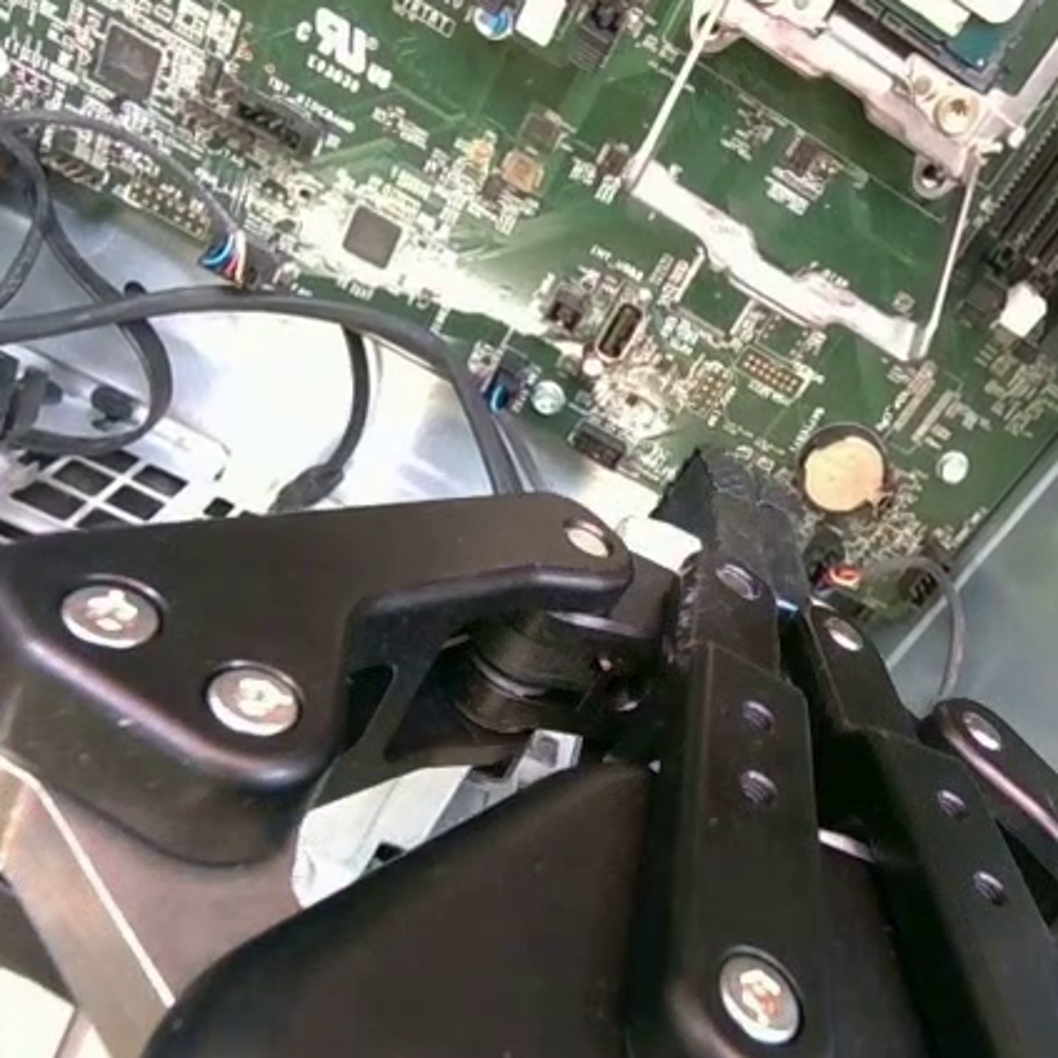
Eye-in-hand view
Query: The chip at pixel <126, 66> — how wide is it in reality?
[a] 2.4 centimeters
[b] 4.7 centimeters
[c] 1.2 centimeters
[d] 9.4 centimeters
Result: [c] 1.2 centimeters
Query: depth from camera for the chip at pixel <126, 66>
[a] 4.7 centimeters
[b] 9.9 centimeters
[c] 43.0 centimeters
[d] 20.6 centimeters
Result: [d] 20.6 centimeters
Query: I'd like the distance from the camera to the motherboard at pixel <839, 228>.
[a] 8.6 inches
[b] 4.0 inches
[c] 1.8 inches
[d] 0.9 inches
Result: [a] 8.6 inches
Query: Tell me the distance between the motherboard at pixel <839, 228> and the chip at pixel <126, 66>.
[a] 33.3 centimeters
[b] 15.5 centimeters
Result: [b] 15.5 centimeters
